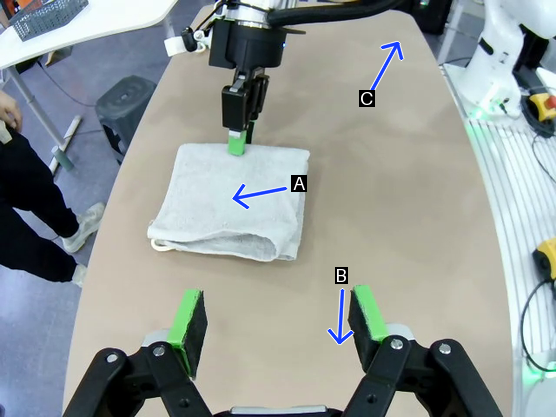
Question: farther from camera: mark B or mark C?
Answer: That would be mark C.

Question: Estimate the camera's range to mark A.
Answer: That's 42.8 centimeters.

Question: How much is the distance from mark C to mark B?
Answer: Looks like 65.5 centimeters.

